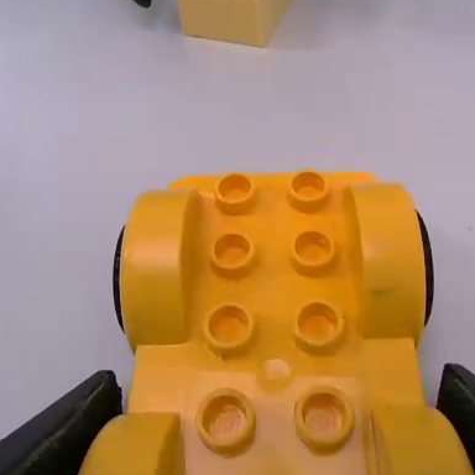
how much to nudge the hand left or right for the pale block at pixel (225,8)
No need to be exact.
=> Just about 0.02 metres to the left.
Tool tip moves 0.072 metres along its heading. Still short of the pale block at pixel (225,8) afterwards? (Y/N)
=> Y
Up-down offset from the TCP line to the pale block at pixel (225,8), per the wrist camera? No need to be exact.
=> Just 0.06 metres up.
